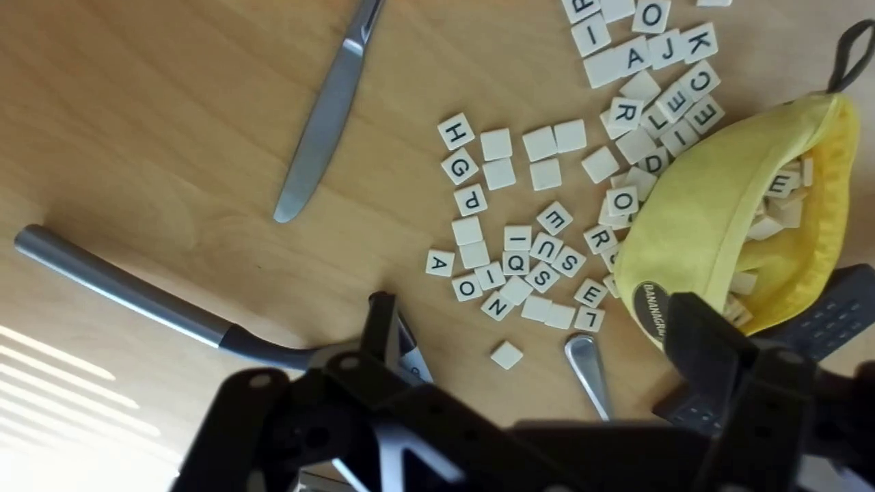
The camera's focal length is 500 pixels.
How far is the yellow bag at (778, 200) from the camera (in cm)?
31.2
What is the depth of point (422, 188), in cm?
34.2
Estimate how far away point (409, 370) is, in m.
0.380
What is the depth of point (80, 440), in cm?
45.0
